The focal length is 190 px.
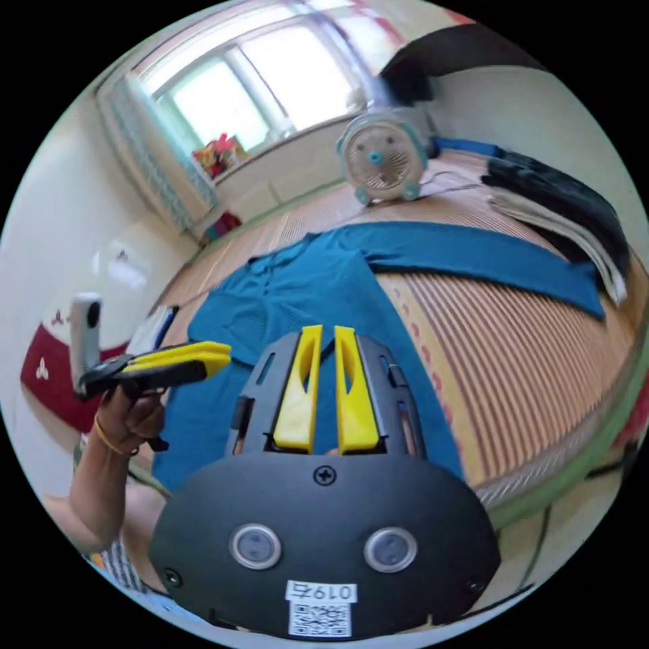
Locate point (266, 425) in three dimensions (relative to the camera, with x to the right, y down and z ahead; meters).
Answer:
(-0.023, 0.035, 0.062)

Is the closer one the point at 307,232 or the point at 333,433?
the point at 333,433

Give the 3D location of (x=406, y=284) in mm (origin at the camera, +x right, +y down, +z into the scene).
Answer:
(144, -84, 324)

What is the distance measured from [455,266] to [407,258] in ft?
0.32

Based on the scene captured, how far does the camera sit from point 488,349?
19.9cm

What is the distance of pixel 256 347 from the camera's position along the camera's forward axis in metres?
0.39

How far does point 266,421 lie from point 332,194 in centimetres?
134.4

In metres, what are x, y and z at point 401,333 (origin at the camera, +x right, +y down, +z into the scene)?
(0.110, 0.004, 0.270)

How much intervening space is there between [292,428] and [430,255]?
0.40 metres

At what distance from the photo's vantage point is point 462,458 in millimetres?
150

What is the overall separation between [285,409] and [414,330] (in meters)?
0.25

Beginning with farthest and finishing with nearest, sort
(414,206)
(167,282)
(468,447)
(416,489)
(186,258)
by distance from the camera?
(186,258) > (167,282) > (414,206) > (468,447) > (416,489)

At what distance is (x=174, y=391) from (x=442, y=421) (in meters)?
0.61

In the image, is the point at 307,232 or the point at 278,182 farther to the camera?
the point at 278,182

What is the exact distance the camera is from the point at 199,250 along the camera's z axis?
1670mm

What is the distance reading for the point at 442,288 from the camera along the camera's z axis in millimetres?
285

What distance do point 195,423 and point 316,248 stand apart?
22.46 inches

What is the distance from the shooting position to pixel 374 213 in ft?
1.95

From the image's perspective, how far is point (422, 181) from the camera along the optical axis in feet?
2.17

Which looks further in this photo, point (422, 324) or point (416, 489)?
point (422, 324)

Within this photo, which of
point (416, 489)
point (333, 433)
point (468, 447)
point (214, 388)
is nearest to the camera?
point (416, 489)

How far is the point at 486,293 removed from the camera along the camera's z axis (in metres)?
0.24

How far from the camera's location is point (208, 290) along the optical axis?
80.4 centimetres
